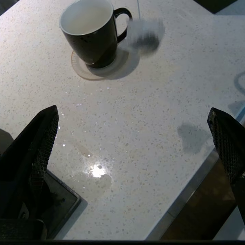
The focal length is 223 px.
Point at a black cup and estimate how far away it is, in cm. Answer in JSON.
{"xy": [89, 30], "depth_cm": 35.6}
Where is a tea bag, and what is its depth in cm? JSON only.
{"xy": [143, 32], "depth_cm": 44.7}
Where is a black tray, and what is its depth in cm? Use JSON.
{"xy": [61, 200], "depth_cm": 32.7}
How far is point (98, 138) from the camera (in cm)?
36.6
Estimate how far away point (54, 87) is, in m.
0.43
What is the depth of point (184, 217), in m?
1.03
